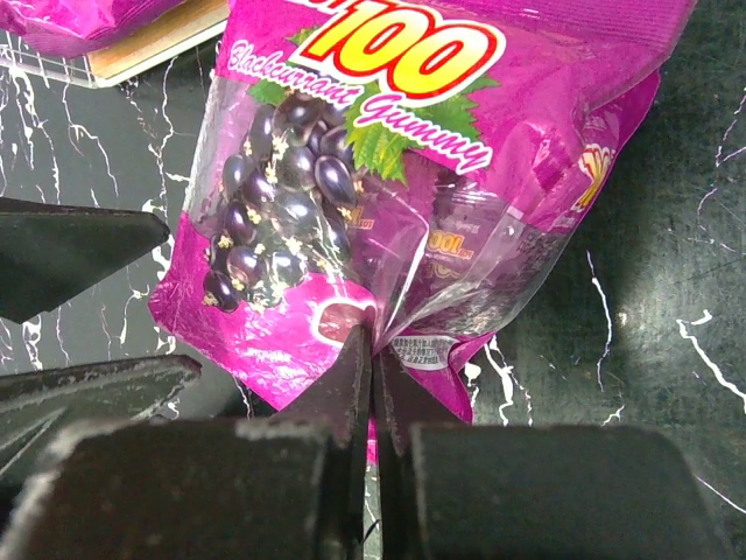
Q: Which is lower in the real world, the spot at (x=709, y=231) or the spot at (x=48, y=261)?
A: The spot at (x=709, y=231).
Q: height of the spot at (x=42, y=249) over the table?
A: About 8.8 cm.
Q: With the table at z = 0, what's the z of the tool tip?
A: About 5.8 cm.
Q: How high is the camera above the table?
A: About 18.7 cm.
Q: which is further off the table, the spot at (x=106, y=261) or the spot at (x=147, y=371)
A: The spot at (x=147, y=371).
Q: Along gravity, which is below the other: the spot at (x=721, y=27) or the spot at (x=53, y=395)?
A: The spot at (x=721, y=27).
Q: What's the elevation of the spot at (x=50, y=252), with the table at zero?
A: About 8.6 cm.
